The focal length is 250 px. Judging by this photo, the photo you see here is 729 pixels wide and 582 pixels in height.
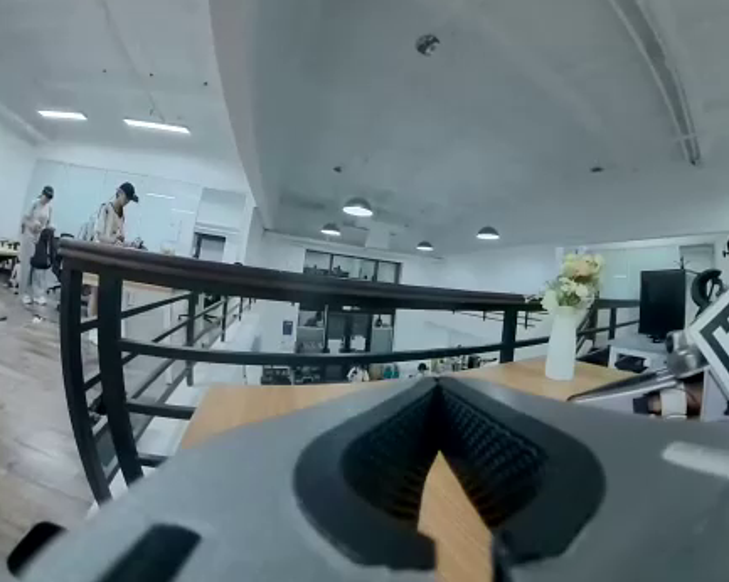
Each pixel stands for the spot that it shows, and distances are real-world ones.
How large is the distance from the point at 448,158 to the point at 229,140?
3693 millimetres

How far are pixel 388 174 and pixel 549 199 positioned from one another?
3.549 metres

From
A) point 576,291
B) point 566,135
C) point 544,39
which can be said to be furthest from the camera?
point 566,135

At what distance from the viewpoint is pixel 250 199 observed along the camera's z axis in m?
4.598

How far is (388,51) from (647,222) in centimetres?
526.0

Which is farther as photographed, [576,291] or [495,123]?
[495,123]

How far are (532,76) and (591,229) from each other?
3559mm

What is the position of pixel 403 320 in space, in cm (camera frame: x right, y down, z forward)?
(124.1, 98.2, 831.2)

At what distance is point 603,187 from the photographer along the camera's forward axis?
321.0 centimetres

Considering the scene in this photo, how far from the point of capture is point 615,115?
1789mm

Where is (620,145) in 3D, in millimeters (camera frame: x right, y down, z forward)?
(3853, -2223, 2231)

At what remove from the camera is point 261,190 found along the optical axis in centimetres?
365.9

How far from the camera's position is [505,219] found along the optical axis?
5211 millimetres

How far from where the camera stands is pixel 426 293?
83.8 cm

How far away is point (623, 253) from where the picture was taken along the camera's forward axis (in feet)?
11.907

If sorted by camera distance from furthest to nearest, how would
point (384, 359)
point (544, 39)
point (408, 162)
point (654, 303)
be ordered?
point (408, 162), point (544, 39), point (654, 303), point (384, 359)

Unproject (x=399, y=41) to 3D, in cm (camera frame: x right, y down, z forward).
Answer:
(20.3, -259.0, 191.2)

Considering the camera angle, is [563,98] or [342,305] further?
[563,98]

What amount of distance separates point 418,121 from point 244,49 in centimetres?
277.3

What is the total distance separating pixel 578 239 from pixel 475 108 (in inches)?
143.79

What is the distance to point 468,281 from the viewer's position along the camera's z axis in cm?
614.8

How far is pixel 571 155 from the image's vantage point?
2.880 metres

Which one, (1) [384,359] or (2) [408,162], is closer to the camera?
(1) [384,359]
